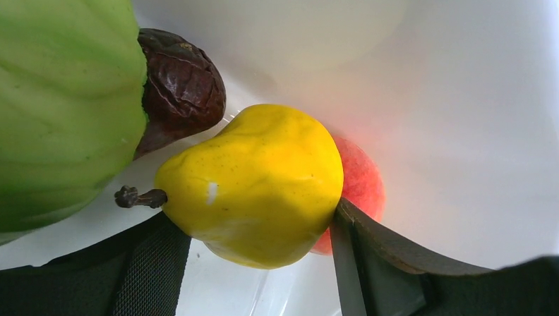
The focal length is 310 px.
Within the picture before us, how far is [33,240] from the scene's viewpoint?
12.6 centimetres

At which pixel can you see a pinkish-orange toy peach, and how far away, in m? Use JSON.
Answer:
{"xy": [363, 187], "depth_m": 0.168}

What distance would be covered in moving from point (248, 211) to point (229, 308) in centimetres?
12.6

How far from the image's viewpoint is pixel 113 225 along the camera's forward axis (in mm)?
147

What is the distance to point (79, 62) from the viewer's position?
6.1 centimetres

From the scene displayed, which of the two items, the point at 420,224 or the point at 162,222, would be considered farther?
the point at 420,224

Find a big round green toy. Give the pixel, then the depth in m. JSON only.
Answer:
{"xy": [45, 106], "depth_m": 0.056}

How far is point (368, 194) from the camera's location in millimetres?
169

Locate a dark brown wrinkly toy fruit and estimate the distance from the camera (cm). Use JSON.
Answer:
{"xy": [182, 87], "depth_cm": 11.8}

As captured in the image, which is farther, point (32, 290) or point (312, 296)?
point (312, 296)

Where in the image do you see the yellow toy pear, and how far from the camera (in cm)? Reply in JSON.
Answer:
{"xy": [257, 183], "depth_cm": 10.2}

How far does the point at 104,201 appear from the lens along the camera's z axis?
142mm

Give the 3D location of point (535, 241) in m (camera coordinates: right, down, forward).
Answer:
(0.131, 0.043, 0.155)

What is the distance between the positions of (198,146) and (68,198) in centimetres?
4.2

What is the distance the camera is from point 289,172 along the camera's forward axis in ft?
0.356

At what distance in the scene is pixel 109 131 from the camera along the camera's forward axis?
0.073m

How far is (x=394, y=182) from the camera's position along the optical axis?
193mm

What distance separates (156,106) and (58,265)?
65 mm

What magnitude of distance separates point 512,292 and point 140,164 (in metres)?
0.151

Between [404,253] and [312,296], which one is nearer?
[404,253]

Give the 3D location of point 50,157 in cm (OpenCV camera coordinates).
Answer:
(-4.6, 0.0, 6.0)
